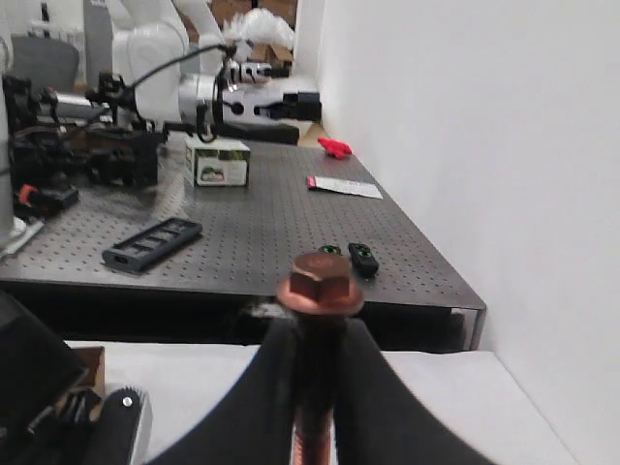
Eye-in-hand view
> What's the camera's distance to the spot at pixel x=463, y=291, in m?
0.811 m
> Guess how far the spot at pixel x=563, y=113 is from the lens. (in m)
0.606 m
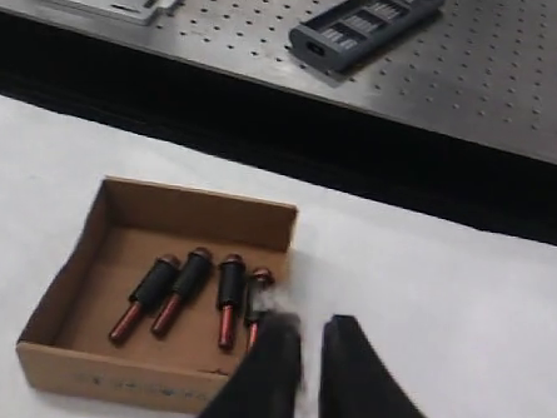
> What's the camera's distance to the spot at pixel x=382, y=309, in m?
0.469 m
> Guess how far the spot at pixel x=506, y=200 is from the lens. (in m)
0.549 m
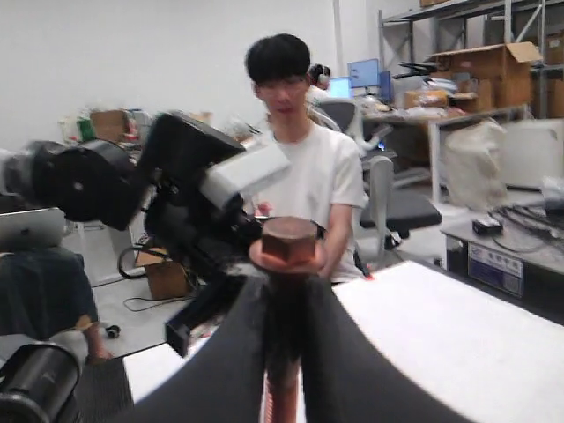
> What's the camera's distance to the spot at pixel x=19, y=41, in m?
3.318 m
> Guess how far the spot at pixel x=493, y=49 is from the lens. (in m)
3.303 m
